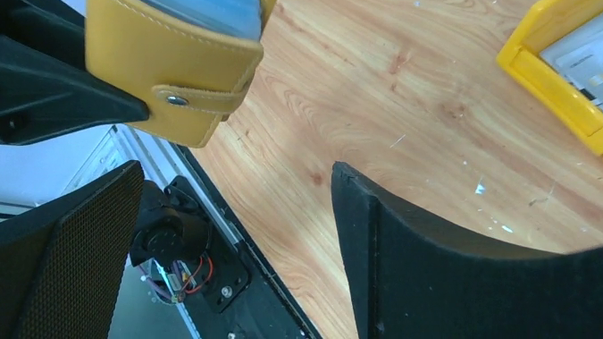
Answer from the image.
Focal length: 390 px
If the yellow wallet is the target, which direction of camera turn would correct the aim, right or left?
Left.
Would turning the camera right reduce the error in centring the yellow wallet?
No.
